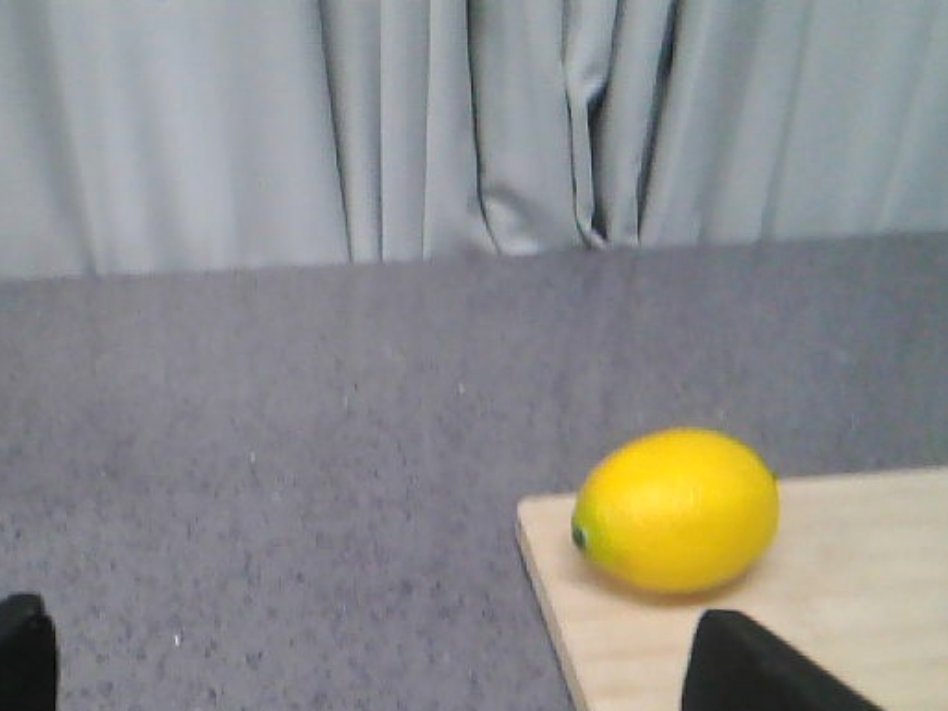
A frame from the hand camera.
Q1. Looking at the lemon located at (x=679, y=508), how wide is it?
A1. 7.8 centimeters wide.

